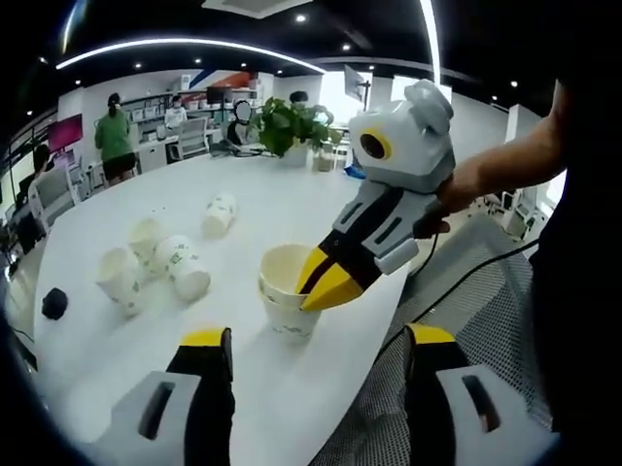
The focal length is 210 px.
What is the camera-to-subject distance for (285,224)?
17.49 inches

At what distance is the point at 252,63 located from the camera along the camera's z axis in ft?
13.81

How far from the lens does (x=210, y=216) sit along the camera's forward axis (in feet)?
1.15

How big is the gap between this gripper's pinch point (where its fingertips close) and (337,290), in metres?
0.03

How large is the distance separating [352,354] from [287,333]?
0.08m

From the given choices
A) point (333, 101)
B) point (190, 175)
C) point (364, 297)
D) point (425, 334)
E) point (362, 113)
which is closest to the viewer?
point (425, 334)

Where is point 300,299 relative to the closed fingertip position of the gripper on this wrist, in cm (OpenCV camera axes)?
(-0.9, 0.3, 3.5)

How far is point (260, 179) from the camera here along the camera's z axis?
0.69 meters

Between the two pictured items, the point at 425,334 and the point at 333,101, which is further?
the point at 333,101

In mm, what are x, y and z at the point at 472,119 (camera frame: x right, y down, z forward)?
(3984, -2867, 3453)

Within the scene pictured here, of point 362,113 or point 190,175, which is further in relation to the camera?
point 190,175

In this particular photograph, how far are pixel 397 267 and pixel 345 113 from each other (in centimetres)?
567.8

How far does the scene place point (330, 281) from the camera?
146mm

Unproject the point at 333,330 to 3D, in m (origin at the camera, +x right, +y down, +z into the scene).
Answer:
(0.023, 0.124, 0.239)

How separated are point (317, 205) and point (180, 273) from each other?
1.279 feet

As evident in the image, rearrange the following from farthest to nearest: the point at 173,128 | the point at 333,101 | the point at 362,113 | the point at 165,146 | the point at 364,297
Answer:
the point at 333,101 → the point at 173,128 → the point at 165,146 → the point at 364,297 → the point at 362,113

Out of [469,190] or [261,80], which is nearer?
[469,190]

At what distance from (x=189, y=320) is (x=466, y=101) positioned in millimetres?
6221

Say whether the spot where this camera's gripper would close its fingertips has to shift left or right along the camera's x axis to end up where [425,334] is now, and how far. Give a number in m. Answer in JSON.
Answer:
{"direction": "right", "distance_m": 0.060}

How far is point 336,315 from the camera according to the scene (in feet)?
0.85

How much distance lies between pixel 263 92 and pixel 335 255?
7082 mm

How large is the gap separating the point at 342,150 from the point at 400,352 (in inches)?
32.36

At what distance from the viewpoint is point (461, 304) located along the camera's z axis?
191 millimetres

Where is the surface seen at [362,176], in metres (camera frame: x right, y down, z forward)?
(0.189, -0.226, 0.783)

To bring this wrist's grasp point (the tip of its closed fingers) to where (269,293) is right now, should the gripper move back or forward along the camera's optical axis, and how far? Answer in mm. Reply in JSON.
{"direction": "forward", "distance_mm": 41}

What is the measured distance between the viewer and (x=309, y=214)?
1.627 ft

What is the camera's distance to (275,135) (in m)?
0.74
